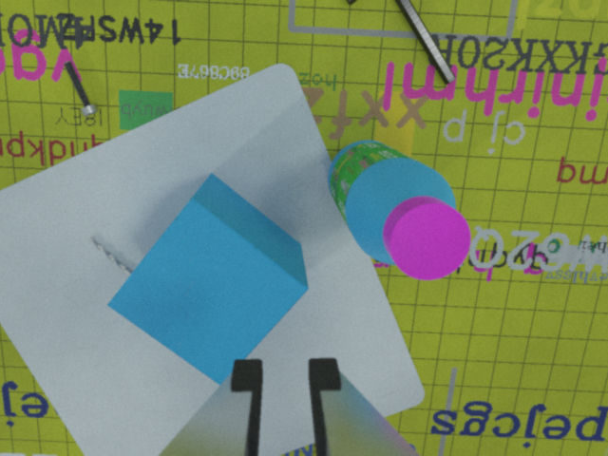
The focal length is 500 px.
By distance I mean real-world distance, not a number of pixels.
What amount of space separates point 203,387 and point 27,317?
0.433 feet

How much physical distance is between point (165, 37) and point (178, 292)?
0.499 ft

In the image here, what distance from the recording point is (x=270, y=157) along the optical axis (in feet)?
1.03

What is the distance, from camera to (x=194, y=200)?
24.0 centimetres

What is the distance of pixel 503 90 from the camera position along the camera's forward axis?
312 millimetres

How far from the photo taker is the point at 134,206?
1.041 feet

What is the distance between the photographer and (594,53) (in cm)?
31.0

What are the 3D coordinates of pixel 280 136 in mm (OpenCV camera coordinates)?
(-15, -57, 311)

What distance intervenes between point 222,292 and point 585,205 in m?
0.24

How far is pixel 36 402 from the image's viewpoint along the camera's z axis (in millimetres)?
353

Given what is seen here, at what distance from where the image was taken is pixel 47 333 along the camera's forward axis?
33.8cm

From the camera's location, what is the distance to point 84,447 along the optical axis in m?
0.36

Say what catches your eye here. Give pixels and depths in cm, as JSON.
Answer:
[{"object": "box", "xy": [215, 281], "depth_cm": 25.2}, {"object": "bottle", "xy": [399, 210], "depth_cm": 19.2}, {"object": "bolt", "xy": [80, 90], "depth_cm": 29.1}, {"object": "hex key", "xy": [424, 39], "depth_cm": 29.5}]

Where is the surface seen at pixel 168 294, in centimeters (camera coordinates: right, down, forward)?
(-7.0, 3.4, 25.2)
